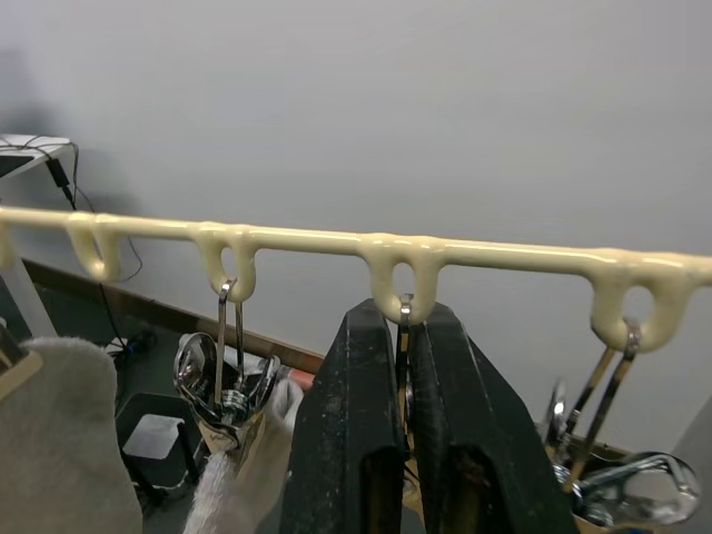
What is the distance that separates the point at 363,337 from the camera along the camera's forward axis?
0.253 feet

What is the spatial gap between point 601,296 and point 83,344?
170mm

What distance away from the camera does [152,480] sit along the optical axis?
2.927 feet

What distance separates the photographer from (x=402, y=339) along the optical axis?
0.273 feet

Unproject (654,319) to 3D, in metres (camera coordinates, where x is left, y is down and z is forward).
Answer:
(-0.056, 0.010, 0.080)

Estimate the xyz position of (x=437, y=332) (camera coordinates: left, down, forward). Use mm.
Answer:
(-15, 12, 78)

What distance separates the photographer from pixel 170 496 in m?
0.880

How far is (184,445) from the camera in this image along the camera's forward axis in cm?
85.7

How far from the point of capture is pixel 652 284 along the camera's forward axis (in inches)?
3.05

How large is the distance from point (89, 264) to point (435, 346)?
0.285 ft

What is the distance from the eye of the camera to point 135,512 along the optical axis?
183mm

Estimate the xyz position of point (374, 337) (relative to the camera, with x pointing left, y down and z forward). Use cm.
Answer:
(-0.3, 1.3, 7.7)

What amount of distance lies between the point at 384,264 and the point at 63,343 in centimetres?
13.3

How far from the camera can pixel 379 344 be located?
7.5 cm

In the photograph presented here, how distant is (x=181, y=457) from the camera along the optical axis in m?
0.928
